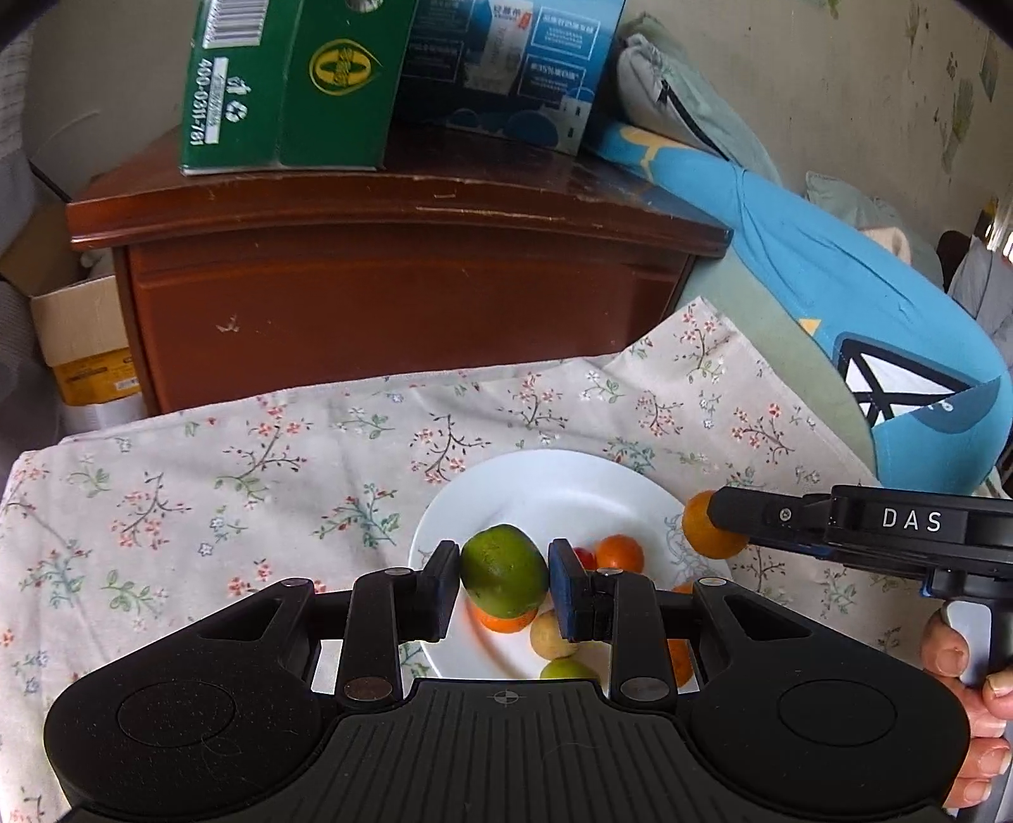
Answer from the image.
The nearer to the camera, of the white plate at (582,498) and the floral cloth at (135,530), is the floral cloth.
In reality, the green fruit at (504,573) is 2.6cm wide.
